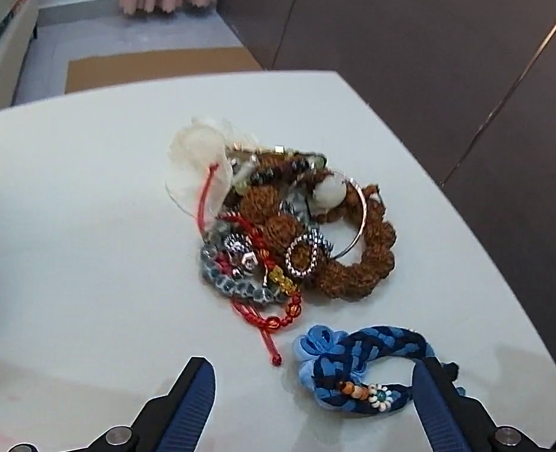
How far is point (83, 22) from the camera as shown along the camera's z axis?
1.271 metres

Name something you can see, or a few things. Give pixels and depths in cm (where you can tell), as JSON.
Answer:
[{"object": "blue braided bracelet", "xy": [359, 368]}, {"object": "white table", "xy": [71, 210], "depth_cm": 18.1}]

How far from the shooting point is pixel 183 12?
4.793 feet

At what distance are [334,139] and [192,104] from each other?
11.1 centimetres

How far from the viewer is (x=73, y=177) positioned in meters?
0.195

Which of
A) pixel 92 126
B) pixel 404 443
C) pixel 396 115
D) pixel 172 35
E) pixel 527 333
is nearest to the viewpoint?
pixel 404 443

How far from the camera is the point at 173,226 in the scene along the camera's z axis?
0.626ft

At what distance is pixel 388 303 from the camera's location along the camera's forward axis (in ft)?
0.622

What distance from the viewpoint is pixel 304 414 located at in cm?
14.3

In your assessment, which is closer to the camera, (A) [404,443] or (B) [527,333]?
(A) [404,443]

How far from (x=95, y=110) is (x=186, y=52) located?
1134 mm

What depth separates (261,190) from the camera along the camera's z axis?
7.06 inches

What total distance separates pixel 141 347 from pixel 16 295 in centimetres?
7.2

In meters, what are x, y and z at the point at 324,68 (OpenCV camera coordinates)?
(0.115, -0.426, 0.917)

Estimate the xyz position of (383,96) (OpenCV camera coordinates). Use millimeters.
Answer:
(226, -293, 753)

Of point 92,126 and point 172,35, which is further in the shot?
point 172,35

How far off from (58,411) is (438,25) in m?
0.762

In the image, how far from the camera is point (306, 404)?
147mm
